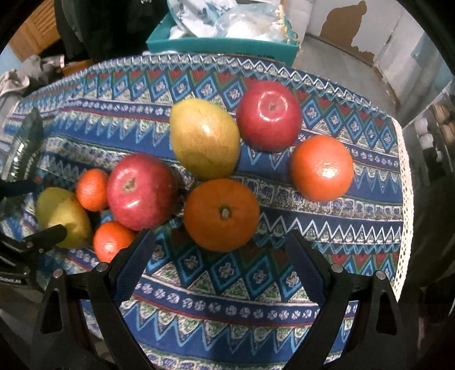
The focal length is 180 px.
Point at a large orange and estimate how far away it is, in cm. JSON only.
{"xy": [221, 210], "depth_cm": 12.5}
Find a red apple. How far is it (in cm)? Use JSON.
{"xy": [141, 184], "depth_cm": 12.7}
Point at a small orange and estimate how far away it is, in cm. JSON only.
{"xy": [92, 184], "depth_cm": 14.2}
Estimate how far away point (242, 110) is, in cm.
15.7
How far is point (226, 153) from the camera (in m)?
0.141
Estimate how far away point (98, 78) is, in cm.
21.2
